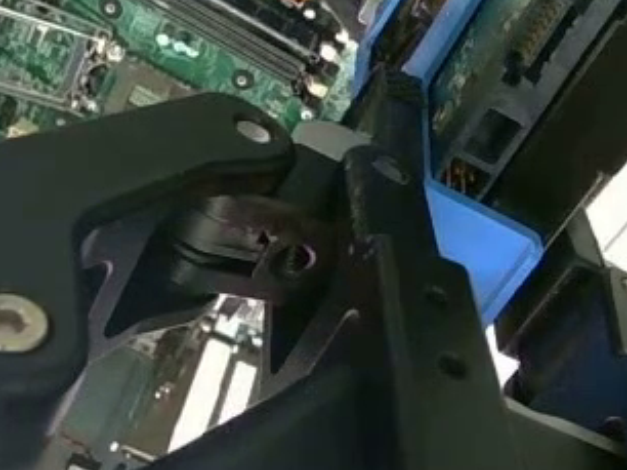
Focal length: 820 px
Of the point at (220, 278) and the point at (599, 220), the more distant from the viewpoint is the point at (599, 220).
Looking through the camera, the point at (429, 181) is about 123 mm away.
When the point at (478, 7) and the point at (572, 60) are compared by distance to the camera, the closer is the point at (572, 60).
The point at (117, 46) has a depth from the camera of 436 mm.
